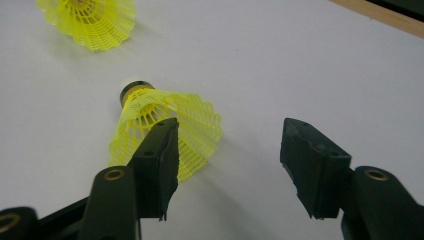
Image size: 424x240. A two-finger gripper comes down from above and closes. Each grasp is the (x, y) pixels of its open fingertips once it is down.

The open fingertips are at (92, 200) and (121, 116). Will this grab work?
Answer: No

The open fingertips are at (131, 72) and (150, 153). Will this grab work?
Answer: Yes

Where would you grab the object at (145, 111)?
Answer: [[141, 77], [150, 142]]

